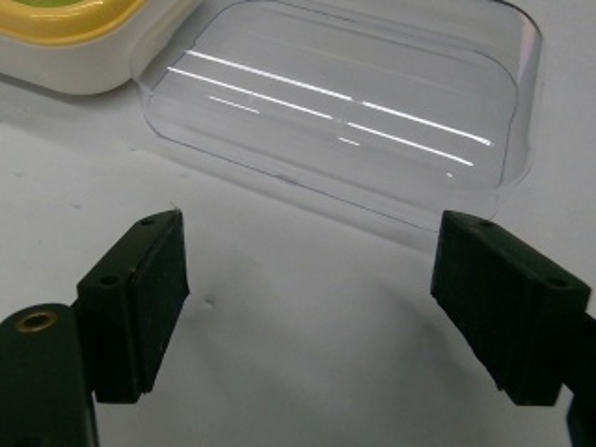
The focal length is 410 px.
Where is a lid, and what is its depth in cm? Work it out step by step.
Position in the image: (367, 107)
Edges: (146, 115), (529, 115)
Size in the image = 529 - 146 = 383 px
Physical size ≈ 14.3 cm
Distance = focal length * physical size / size in the image = 410 * 14.3 / 383 = 15.3 cm
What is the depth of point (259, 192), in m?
0.131
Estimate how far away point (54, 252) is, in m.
0.120
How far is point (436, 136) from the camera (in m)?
0.144
